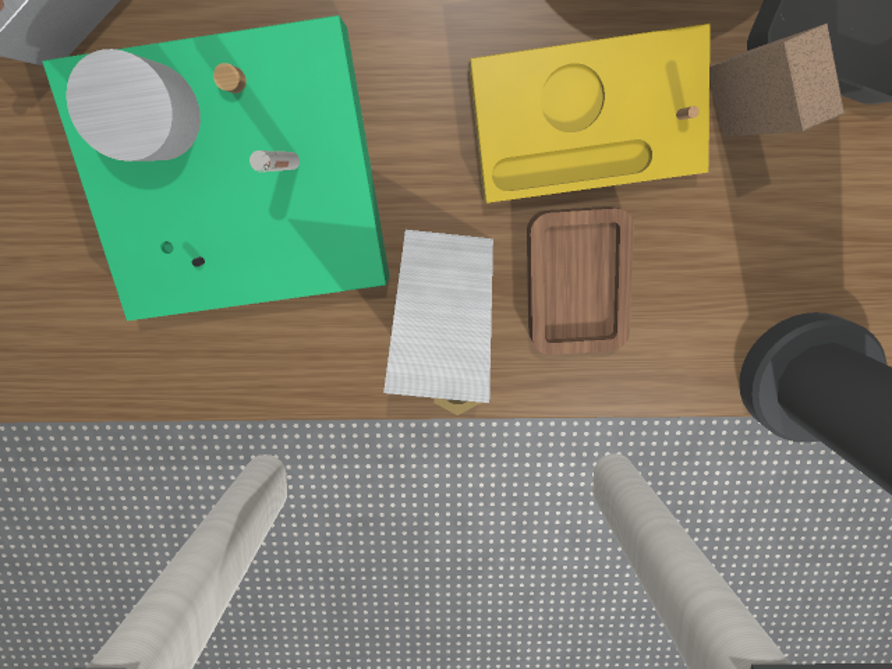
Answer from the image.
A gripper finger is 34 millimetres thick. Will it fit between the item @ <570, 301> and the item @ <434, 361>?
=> no
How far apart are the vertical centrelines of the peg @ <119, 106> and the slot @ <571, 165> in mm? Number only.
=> 239
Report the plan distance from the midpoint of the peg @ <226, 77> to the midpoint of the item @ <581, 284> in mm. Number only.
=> 235
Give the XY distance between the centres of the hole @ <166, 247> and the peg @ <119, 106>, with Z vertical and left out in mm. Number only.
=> 76
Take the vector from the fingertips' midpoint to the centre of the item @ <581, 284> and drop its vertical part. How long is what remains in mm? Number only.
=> 90
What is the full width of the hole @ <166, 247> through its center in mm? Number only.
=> 8
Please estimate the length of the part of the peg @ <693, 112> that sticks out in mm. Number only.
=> 16
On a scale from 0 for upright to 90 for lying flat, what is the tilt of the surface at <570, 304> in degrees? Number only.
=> 90
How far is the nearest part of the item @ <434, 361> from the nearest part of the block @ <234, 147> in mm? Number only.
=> 8
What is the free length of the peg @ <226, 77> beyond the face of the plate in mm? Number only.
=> 11
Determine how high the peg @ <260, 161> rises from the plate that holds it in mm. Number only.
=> 58
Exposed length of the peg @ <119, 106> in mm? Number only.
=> 34
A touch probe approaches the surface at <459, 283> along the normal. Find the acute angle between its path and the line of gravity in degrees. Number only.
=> 49
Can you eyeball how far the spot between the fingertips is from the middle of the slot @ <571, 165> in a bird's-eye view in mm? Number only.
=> 105
